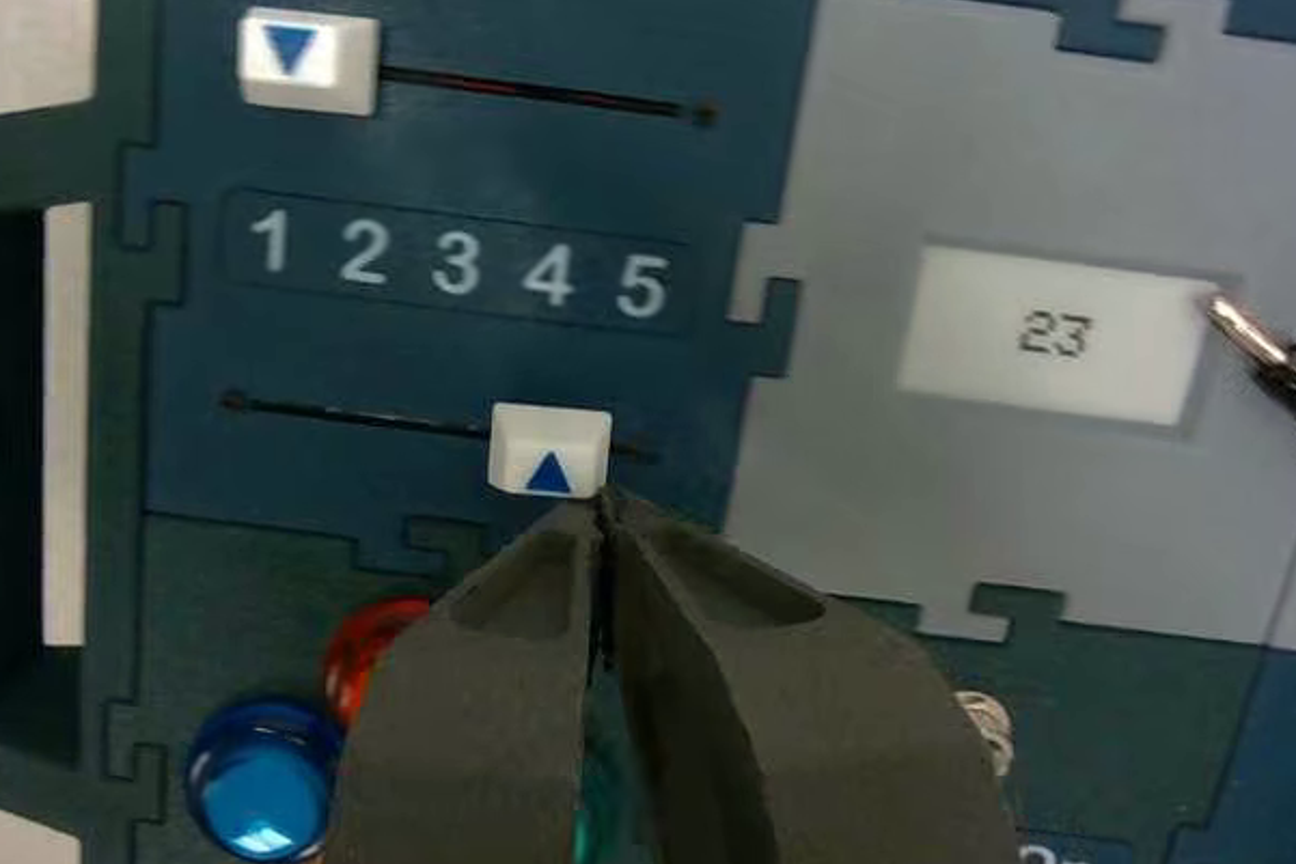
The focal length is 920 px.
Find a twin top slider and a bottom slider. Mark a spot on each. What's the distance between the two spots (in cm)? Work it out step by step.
Twin top slider: pixel (309, 59), depth ≈ 12.7 cm
Bottom slider: pixel (553, 447), depth ≈ 13.9 cm
Gap across the image ≈ 6.5 cm
Depth gap = 13.9 - 12.7 = 1.2 cm
Total distance = √(gap across the image² + depth gap²) = √(6.5² + 1.2²) = 6.6 cm
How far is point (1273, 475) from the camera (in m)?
0.155
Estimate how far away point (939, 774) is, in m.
0.070
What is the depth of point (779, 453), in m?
0.155
